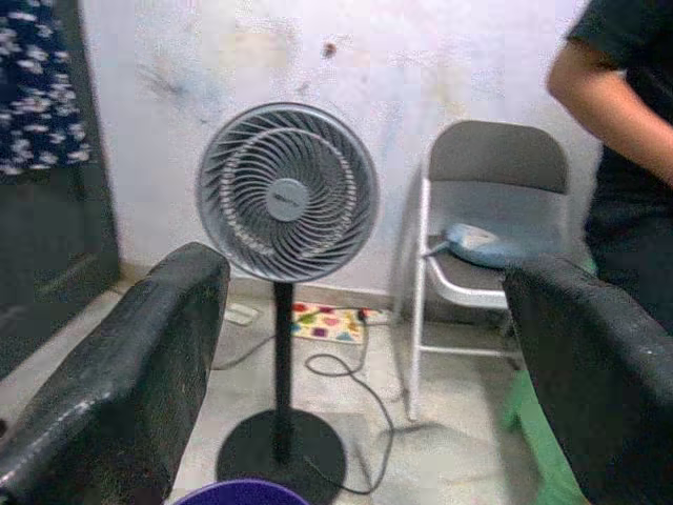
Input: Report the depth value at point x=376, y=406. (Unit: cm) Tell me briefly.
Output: Its depth is about 109.8cm.
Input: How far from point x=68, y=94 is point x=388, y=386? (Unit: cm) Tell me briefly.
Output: Straight line: 110.3cm.
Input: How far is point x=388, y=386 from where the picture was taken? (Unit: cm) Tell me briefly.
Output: Roughly 116.1cm from the viewpoint.
